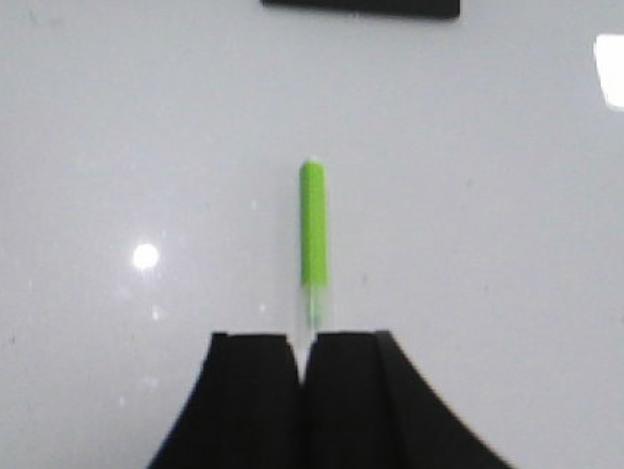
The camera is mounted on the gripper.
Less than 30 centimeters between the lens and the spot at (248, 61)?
No
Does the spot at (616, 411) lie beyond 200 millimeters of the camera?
Yes
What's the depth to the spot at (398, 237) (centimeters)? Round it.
Approx. 44 centimeters
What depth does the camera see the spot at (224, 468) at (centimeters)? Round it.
Approx. 8 centimeters
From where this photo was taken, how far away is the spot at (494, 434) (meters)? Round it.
Approx. 0.37 meters
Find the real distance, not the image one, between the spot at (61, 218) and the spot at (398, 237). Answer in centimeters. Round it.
Approx. 21 centimeters
